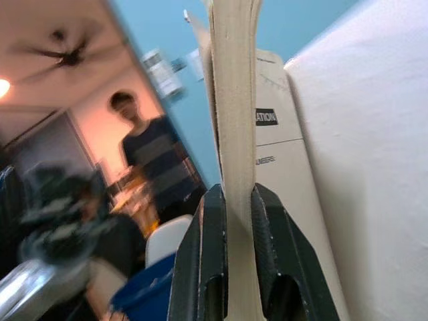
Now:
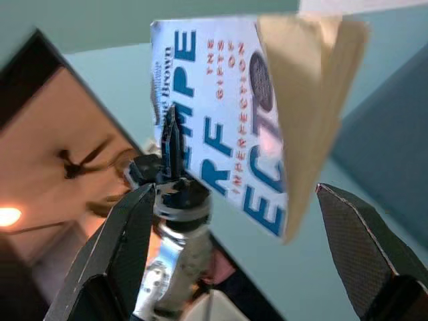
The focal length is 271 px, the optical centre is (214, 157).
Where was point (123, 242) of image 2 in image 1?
on the gripper
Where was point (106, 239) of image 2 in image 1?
on the gripper
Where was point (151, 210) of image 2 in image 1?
on the gripper
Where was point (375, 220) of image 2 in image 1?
on the gripper
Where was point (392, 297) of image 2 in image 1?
on the gripper
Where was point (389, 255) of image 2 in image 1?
on the gripper
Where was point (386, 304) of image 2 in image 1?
on the gripper
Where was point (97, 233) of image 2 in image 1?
on the gripper
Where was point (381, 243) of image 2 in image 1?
on the gripper
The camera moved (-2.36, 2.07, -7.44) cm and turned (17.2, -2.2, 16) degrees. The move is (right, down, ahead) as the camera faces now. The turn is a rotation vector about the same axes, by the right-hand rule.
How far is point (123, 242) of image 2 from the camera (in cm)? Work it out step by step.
In image 1: it moves with the camera, so can't triangulate
Depth by eye ≈ 7.4 cm
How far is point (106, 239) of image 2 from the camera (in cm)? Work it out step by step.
In image 1: it moves with the camera, so can't triangulate
Depth by eye ≈ 7.5 cm
